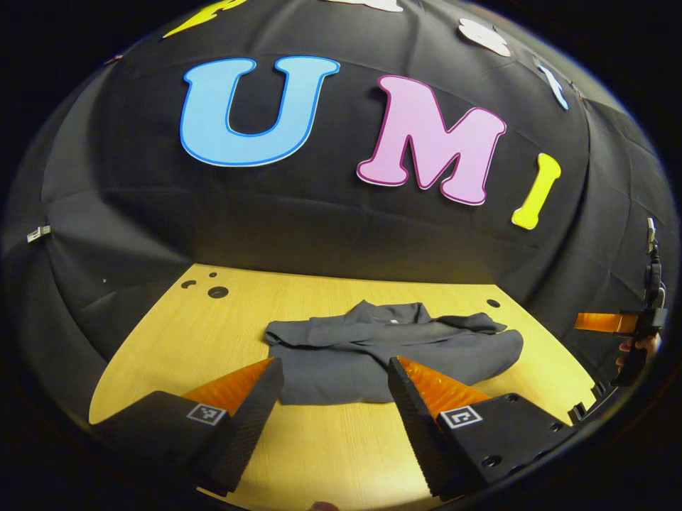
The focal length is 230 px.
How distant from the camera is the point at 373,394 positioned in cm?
30.2

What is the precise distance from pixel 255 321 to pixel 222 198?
1.067ft

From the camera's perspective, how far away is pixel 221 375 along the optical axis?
296 mm

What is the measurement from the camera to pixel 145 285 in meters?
0.52

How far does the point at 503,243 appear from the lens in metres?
0.58

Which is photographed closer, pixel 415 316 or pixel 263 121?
pixel 263 121

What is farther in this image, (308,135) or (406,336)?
(406,336)

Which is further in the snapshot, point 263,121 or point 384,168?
point 384,168

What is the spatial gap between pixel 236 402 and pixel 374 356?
14.23 inches

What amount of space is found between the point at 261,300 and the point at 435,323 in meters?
0.42

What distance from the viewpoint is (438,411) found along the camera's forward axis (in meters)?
0.07

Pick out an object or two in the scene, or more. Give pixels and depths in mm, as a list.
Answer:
- table [204,333]: 377 mm
- shirt [382,351]: 408 mm

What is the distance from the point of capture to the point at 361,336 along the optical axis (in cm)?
44.3

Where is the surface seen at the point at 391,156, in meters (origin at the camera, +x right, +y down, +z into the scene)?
(0.104, -0.230, 0.416)

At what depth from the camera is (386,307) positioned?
544 mm

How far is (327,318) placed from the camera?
1.580 feet

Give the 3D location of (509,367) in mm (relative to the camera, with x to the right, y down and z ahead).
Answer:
(365, 271, 332)

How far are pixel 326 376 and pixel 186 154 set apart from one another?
1.865 ft
